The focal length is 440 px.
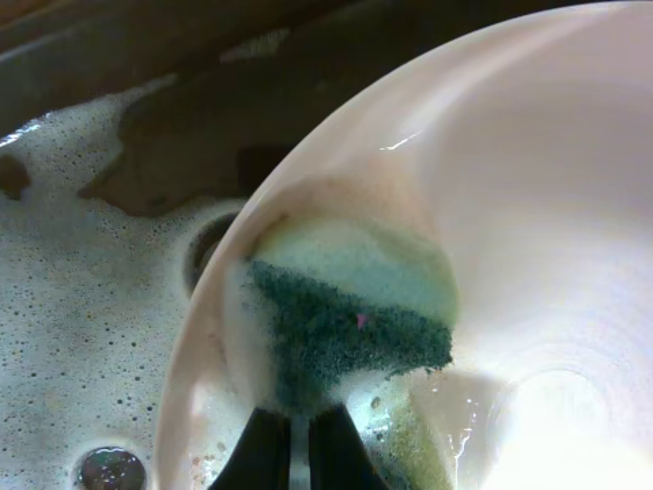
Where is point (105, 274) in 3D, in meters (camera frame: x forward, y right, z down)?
(0.099, -0.051, 0.007)

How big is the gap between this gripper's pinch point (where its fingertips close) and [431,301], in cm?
3.8

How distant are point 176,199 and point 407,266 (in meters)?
0.055

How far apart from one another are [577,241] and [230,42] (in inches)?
3.69

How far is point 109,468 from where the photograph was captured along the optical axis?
10.5 centimetres

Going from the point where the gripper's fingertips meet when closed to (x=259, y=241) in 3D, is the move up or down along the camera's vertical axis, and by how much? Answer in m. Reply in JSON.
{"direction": "up", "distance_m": 0.035}

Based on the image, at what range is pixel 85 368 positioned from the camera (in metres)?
0.101

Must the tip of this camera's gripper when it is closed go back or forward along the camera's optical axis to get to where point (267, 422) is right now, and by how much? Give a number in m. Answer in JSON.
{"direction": "back", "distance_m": 0.022}

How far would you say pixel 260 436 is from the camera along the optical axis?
0.225ft

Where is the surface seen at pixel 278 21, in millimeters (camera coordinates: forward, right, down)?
(97, -11, -50)

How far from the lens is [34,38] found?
8.9 centimetres

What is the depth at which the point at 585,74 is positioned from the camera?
10.2cm

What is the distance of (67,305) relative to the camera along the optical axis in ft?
0.325

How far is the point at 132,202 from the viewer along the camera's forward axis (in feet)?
0.323

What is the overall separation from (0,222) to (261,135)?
6.2cm

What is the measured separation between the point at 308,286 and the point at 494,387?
56 mm

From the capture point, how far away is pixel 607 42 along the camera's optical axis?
101 mm

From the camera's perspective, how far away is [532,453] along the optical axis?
11.5 centimetres

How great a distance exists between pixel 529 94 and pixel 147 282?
98mm

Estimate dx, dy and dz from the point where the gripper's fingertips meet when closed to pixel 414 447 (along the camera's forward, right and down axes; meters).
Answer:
(0.014, 0.027, 0.015)

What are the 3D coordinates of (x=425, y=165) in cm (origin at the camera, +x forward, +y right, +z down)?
(10.3, 2.3, -1.8)

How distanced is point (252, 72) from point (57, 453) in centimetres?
10.2
